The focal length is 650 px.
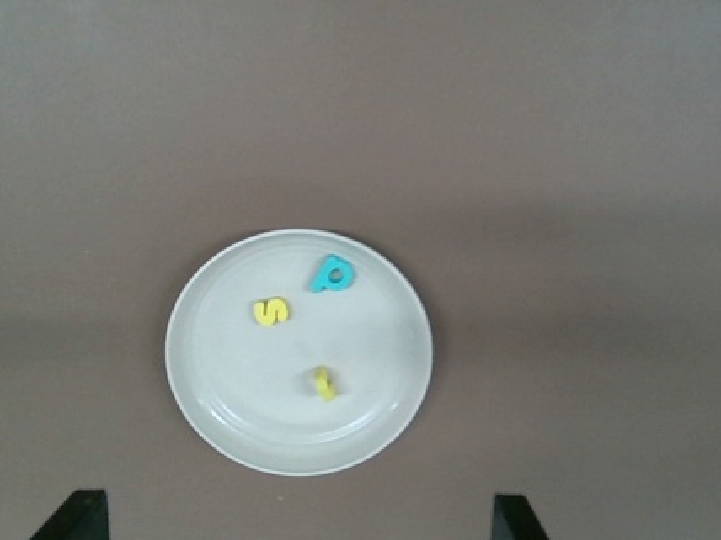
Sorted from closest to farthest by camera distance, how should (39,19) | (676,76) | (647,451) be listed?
(39,19) < (676,76) < (647,451)

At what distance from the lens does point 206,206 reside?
0.478 metres

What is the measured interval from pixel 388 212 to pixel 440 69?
0.355 feet

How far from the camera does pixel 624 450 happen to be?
54.6cm

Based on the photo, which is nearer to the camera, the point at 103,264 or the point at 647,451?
the point at 103,264

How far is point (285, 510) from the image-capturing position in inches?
21.49

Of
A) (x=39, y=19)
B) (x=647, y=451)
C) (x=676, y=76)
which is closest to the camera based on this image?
(x=39, y=19)

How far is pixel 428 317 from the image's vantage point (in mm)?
508

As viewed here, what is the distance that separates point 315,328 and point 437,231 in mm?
119

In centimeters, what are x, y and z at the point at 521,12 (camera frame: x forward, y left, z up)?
(45.5, -11.2, 18.0)

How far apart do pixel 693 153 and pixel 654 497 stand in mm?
291

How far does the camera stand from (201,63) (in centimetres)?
45.2

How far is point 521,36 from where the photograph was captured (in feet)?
1.505

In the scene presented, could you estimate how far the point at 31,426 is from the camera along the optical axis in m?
0.515

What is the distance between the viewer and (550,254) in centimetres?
50.1

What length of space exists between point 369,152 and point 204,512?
0.328m

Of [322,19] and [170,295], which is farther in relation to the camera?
[170,295]

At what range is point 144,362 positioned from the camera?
19.92 inches

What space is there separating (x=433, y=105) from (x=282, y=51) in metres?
0.113

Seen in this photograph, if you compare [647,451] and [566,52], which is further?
[647,451]

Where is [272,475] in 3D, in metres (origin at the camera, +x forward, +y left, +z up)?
(0.537, 0.073, -0.170)

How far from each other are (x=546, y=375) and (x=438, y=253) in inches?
5.38

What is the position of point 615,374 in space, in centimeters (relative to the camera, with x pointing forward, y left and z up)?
(52.8, -20.6, -8.4)
